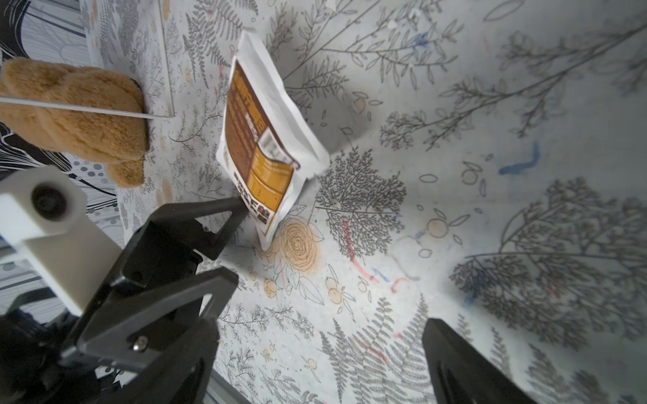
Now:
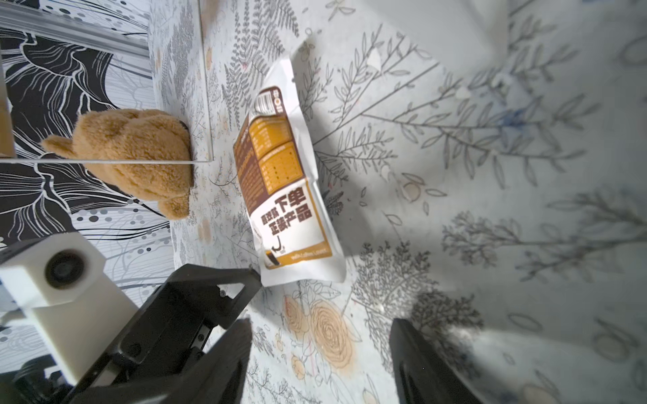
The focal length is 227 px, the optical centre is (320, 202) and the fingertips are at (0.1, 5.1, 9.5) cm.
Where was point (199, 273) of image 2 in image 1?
[182, 208]
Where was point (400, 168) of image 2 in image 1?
[351, 89]
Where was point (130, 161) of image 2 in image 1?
[79, 108]
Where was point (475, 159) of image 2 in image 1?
[400, 72]
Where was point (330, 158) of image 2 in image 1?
[295, 91]
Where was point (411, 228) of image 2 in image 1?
[359, 134]
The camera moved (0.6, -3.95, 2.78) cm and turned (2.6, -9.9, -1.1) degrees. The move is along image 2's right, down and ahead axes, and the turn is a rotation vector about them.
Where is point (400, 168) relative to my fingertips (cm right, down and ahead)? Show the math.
Match in image 1: (351, 89)
Lens distortion: small, but non-square pixels can throw off triangulation
Depth by eye ≈ 9.7 cm
Right of the camera = (x − centre x) × depth ÷ focal length = (400 − 320) × 9.7 ÷ 227 = 3.4 cm
Down from the camera = (y − centre y) × depth ÷ focal length = (168 − 202) × 9.7 ÷ 227 = -1.5 cm
Offset = (right, down, depth) − fingertips = (3.4, -1.5, 9.7) − (0.1, 5.1, 9.5) = (3.3, -6.6, 0.2) cm
Between the fingers? no
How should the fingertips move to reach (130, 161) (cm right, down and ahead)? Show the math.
Match in image 1: (79, 108)
Lens distortion: small, but non-square pixels can throw off triangulation
Depth by eye ≈ 23.2 cm
Right of the camera ≈ -19.5 cm
Down from the camera ≈ -3.9 cm
Offset = (right, down, depth) − fingertips = (-19.5, -3.9, 23.2) − (0.1, 5.1, 9.5) = (-19.6, -9.0, 13.7) cm
Between the fingers? no
